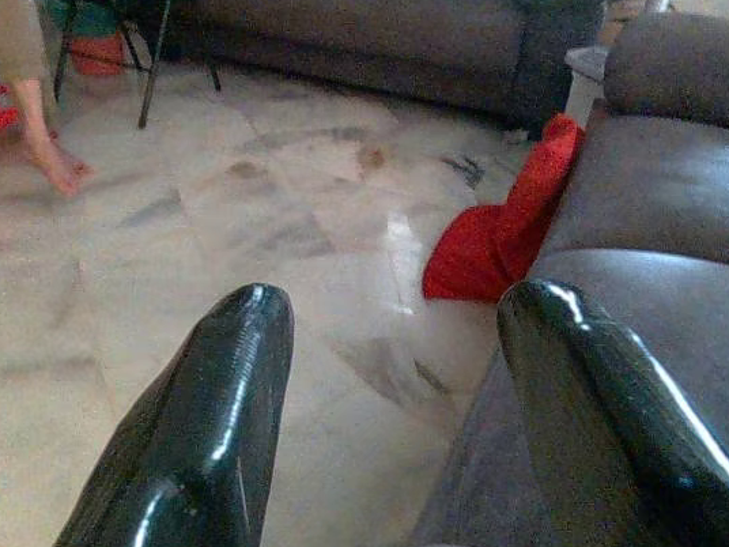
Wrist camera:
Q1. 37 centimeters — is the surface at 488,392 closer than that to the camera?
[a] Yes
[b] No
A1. b

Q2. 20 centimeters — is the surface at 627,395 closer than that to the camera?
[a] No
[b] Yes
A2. b

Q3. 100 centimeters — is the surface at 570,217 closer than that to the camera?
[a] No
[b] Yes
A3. b

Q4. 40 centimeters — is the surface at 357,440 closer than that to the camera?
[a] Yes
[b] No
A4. b

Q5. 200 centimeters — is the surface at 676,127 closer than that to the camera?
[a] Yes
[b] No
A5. a

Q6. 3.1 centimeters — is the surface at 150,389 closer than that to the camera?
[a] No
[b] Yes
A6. a

